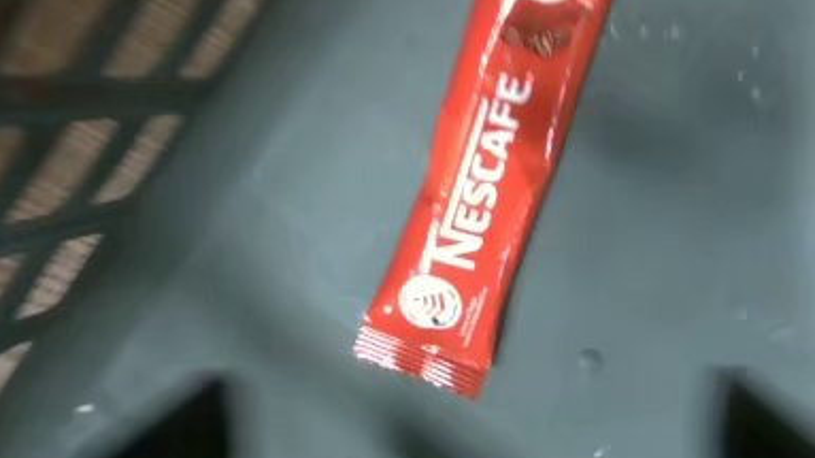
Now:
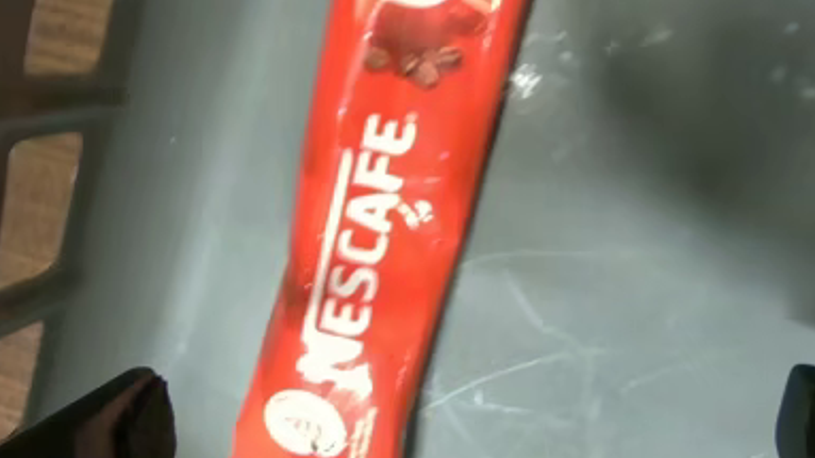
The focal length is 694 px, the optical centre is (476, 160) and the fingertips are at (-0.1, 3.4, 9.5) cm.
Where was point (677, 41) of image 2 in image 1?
[685, 40]
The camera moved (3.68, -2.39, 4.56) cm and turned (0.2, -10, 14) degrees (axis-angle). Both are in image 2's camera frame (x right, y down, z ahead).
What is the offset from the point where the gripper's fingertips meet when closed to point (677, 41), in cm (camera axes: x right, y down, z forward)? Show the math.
Match in image 1: (685, 40)
Lens distortion: small
Without the rotation = (685, 40) rotated by (-0.2, 10, -14) degrees = (786, -31)
Parallax in x = 786 - 677 = 109 px
Pixels from centre = 786 - 476 = 310 px
Depth = (focal length * move right - pixels from centre * move ahead) / parallax = (694 * 3.68 - 310 * 4.56) / 109 = (2553.92 - 1413.6) / 109 = 1140.32 / 109 = 10.5 cm
Right of the camera = (x - centre x) * depth / focal length = (677 - 476) * 10.5 / 694 = 3.0 cm
Down from the camera = (y - centre y) * depth / focal length = (41 - 160) * 10.5 / 694 = -1.8 cm
From the fingertips = (right, down, depth) - fingertips = (3.0, -1.8, 10.5) - (-0.1, 3.4, 9.5) = (3.1, -5.2, 1.0) cm
Between the fingers? no
